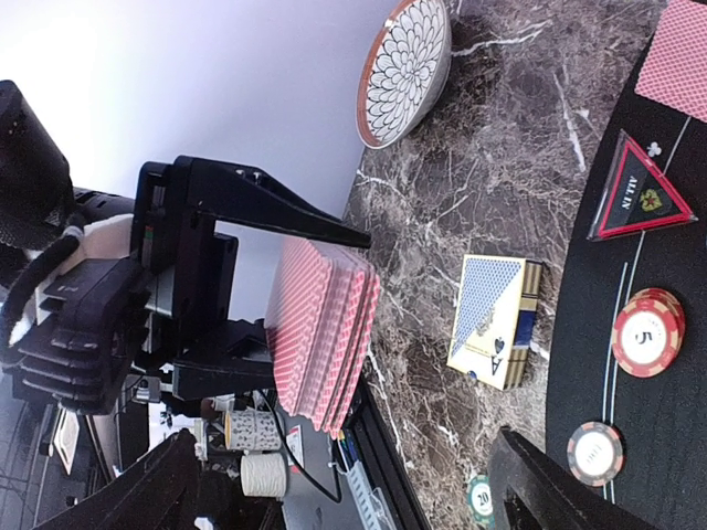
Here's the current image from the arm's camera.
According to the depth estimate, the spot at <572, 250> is 0.211m from the camera.
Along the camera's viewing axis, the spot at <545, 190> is 0.239m out.
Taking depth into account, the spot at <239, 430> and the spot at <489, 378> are 0.631m apart.
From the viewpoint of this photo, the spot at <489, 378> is 0.243m away.
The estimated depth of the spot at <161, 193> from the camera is 0.145m.
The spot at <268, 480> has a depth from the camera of 0.694m.
